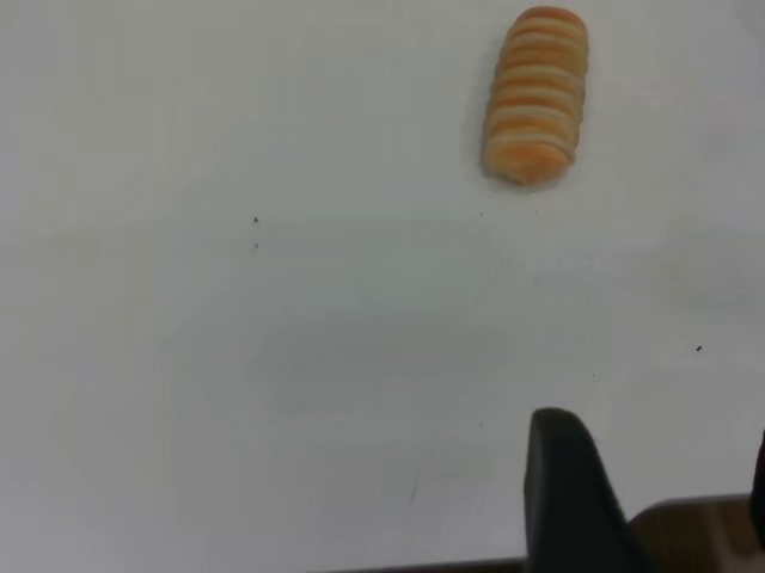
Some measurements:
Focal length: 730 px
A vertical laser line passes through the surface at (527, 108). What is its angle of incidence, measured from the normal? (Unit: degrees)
Roughly 14 deg.
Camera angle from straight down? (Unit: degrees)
Roughly 28 deg.
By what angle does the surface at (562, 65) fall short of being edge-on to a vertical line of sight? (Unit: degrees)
Roughly 78 deg.
